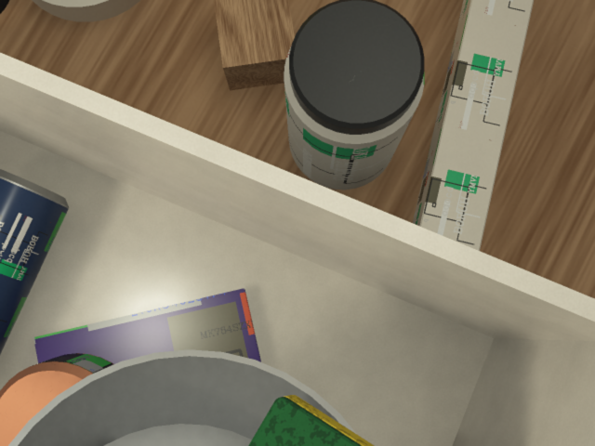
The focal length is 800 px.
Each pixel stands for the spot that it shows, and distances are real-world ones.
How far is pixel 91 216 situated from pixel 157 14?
138 mm

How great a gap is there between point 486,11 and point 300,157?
140 mm

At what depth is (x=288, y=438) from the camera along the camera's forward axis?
0.318 m

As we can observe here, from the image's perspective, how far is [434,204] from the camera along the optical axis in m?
0.455

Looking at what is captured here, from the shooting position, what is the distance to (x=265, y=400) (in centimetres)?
37.9

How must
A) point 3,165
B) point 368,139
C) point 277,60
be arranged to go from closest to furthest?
point 368,139 < point 277,60 < point 3,165

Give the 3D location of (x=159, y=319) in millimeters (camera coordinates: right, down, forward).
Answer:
(-83, 58, 479)

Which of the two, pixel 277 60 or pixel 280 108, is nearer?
pixel 277 60

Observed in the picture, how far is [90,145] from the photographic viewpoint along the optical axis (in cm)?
38.1

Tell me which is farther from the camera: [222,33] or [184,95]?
[184,95]

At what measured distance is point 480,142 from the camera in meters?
0.459

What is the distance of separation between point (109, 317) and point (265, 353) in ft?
0.323

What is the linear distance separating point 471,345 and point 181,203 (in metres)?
0.195

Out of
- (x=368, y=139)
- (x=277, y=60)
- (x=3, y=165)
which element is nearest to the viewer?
(x=368, y=139)

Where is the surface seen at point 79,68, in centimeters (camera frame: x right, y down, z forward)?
(-14.0, -10.0, 51.4)

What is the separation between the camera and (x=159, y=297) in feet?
1.610

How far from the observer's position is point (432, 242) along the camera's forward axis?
276 mm

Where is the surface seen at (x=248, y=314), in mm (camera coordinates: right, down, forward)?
(-29, 55, 479)

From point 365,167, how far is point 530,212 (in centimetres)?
12.7

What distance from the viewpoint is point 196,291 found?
491mm

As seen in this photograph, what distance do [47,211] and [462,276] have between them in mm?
262

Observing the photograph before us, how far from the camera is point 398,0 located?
519mm
